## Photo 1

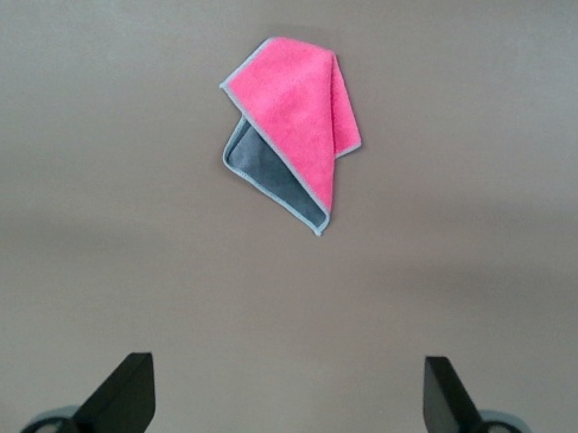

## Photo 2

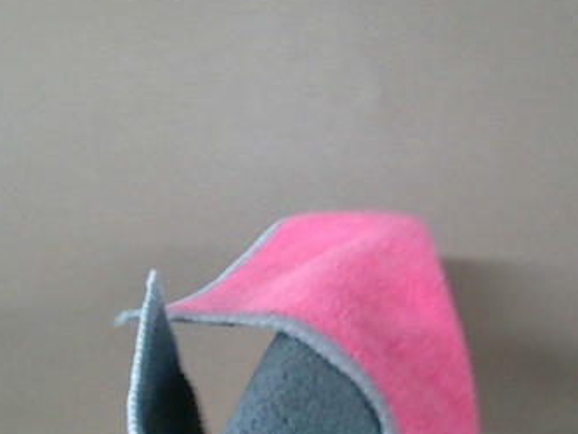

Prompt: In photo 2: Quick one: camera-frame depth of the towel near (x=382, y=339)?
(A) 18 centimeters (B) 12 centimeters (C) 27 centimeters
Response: A

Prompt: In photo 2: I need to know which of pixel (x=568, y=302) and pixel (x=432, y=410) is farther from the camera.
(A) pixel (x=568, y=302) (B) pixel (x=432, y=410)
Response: A

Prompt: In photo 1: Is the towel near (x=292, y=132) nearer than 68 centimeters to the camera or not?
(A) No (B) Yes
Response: B

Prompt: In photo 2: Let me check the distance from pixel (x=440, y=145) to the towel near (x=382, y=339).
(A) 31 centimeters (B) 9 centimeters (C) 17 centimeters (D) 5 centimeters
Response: A

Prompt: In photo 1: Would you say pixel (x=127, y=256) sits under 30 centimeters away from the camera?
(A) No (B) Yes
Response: A

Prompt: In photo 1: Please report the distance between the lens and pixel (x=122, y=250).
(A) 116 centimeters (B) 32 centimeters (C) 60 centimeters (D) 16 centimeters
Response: C

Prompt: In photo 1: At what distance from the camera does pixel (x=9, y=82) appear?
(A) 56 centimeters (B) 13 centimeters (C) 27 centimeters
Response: A

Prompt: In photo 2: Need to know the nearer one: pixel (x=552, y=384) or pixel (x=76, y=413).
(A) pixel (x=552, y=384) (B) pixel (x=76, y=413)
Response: A

